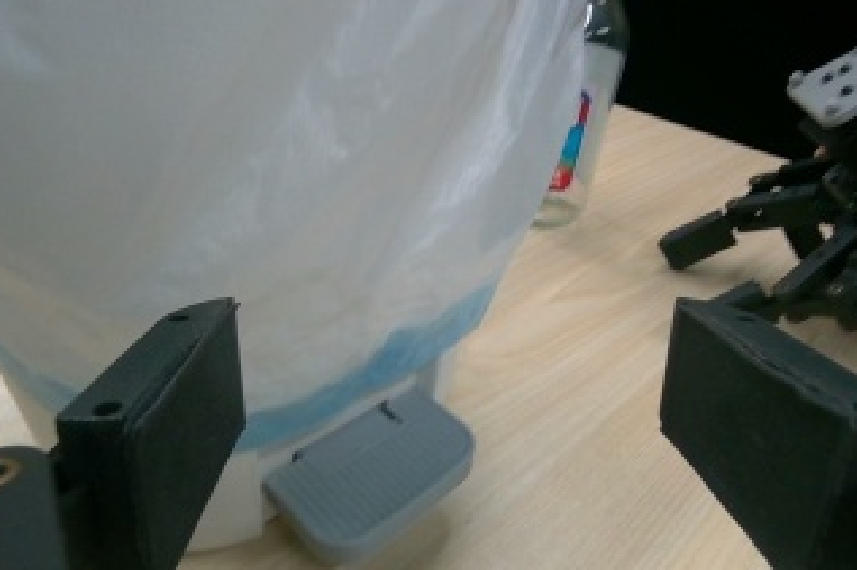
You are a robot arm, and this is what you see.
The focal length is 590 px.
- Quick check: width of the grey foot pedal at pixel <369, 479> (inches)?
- 1.6 inches
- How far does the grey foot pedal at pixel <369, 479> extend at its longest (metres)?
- 0.066 metres
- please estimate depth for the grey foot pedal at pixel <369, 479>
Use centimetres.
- 19.2 centimetres
